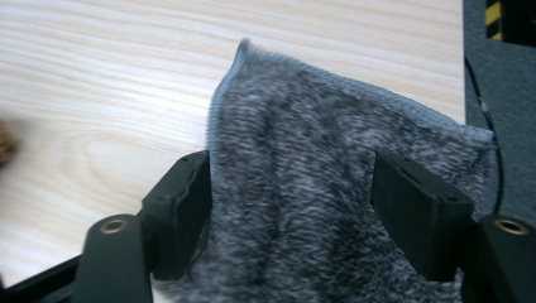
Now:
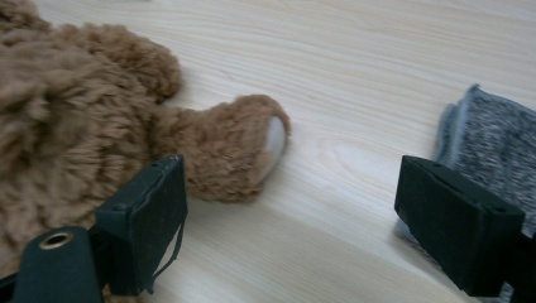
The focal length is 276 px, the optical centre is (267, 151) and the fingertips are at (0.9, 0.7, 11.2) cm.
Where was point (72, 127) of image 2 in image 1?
out of view
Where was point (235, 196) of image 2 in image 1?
out of view
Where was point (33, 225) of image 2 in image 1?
out of view
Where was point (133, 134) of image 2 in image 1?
out of view
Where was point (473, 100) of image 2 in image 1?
[246, 61]
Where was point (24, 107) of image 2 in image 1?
out of view
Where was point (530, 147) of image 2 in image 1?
[299, 119]
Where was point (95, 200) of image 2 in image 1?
out of view
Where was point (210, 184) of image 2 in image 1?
out of view
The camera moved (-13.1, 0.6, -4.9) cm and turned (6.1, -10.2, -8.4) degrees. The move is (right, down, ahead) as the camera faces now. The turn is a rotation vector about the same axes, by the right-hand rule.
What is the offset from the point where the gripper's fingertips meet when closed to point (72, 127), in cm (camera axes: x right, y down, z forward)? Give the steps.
In image 1: out of view, so can't triangulate
Depth ~ 13.3 cm
Right of the camera = (x - centre x) * depth / focal length = (72 - 267) * 13.3 / 276 = -9.4 cm
Down from the camera = (y - centre y) * depth / focal length = (127 - 151) * 13.3 / 276 = -1.2 cm
Offset = (right, down, depth) - fingertips = (-9.4, -1.2, 13.3) - (0.9, 0.7, 11.2) = (-10.3, -1.9, 2.1) cm
Between the fingers? no
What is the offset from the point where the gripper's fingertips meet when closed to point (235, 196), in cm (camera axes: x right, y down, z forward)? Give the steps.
In image 1: out of view, so can't triangulate
Depth ~ 18.8 cm
Right of the camera = (x - centre x) * depth / focal length = (235 - 267) * 18.8 / 276 = -2.2 cm
Down from the camera = (y - centre y) * depth / focal length = (196 - 151) * 18.8 / 276 = 3.1 cm
Offset = (right, down, depth) - fingertips = (-2.2, 3.1, 18.8) - (0.9, 0.7, 11.2) = (-3.1, 2.4, 7.6) cm
Between the fingers? no
